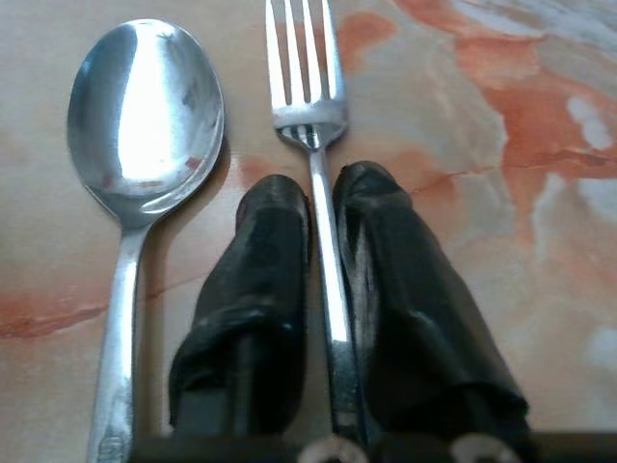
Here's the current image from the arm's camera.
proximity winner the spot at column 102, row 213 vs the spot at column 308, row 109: The spot at column 102, row 213
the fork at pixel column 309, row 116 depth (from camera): 117mm
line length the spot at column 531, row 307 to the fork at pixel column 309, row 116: 80mm
